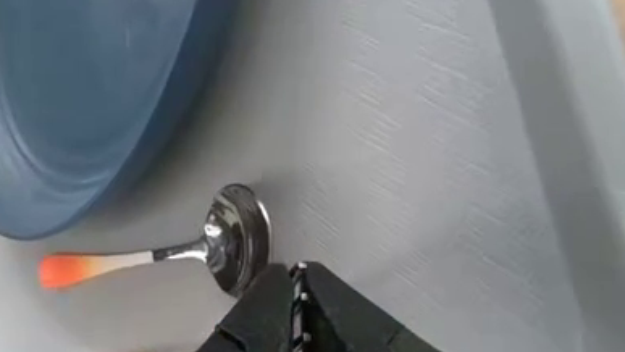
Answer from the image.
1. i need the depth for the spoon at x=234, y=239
Roughly 6.2 inches from the viewpoint.
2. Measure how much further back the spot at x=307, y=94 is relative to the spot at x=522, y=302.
The spot at x=307, y=94 is farther by 1.5 inches.
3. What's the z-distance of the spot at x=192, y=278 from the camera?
About 7.4 inches from the camera.
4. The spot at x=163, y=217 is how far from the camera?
Its depth is about 7.9 inches.
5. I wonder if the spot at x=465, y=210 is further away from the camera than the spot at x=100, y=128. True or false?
false
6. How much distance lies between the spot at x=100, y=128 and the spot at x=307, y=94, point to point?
Roughly 4.2 inches.
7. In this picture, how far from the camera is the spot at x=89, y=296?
Roughly 9.0 inches from the viewpoint.
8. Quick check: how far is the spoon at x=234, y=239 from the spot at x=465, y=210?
That's roughly 2.6 inches.
